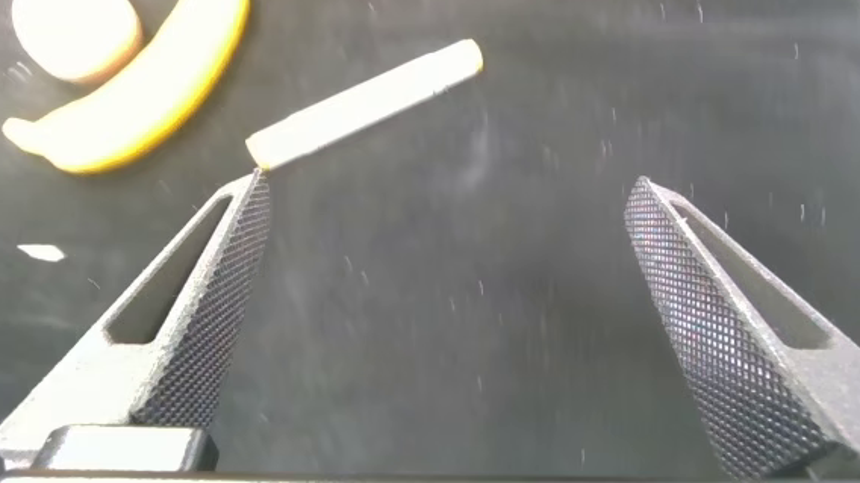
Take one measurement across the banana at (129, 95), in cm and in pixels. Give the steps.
Physical size ≈ 16.3 cm
Endpoints: (47, 159), (249, 3)
Size in pixels = √((249 - 47)² + (159 - 3)²) = 255 px
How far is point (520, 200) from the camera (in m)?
0.27
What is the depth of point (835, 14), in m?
0.32
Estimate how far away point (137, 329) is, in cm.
8.2
